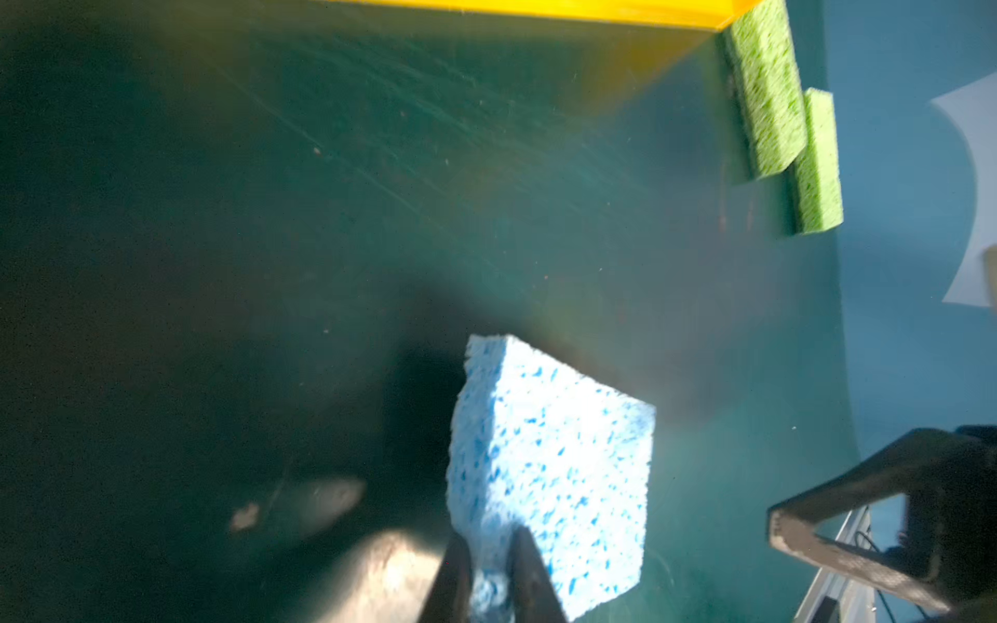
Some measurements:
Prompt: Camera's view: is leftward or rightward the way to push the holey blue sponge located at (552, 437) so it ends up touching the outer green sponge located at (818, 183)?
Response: rightward

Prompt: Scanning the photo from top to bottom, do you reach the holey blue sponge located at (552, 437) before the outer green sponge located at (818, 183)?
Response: no

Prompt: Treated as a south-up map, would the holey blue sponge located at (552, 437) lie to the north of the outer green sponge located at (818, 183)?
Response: yes

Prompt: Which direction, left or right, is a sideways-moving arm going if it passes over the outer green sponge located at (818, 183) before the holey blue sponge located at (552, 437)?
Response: left

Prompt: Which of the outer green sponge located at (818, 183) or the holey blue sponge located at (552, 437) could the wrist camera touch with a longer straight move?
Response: the outer green sponge

